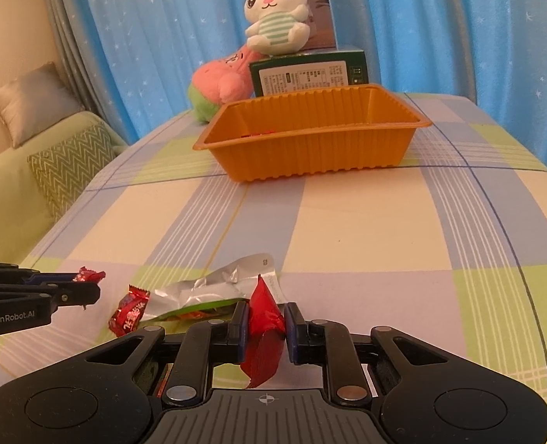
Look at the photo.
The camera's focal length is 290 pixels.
Q: Tell me how far into the scene point (224, 77) sits, measured from the camera.
A: That's 551 mm.
Q: Of point (333, 256) and point (28, 251), which lies nearer to the camera?
A: Point (333, 256) sits closer.
Q: For this image, determine the depth of point (243, 90).
A: 544 mm or so.
Q: please estimate depth for point (192, 395)
A: The depth is 53 mm.
Q: How far do you reckon point (52, 131) is from point (243, 90)?
A: Estimated: 1113 mm.
Q: Tell me how far into the scene point (52, 131) sits, measured from the camera.
A: Its depth is about 1041 mm.
